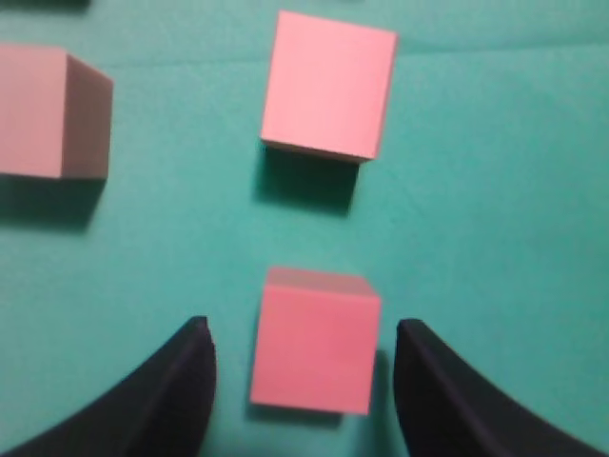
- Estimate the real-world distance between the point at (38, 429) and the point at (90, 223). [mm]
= 68
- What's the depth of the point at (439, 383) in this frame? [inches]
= 3.4
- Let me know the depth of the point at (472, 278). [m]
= 0.148
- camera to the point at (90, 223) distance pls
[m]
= 0.143
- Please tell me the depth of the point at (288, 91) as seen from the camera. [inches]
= 4.5
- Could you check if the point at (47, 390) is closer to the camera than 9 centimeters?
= no
